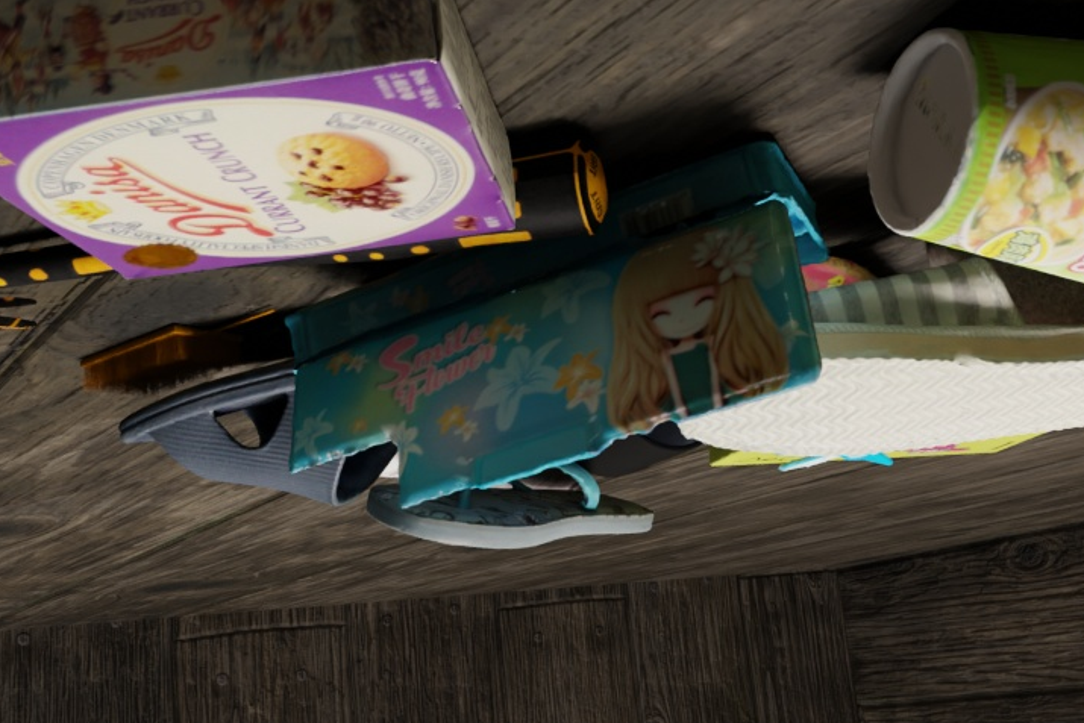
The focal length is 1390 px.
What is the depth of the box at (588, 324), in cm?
57.7
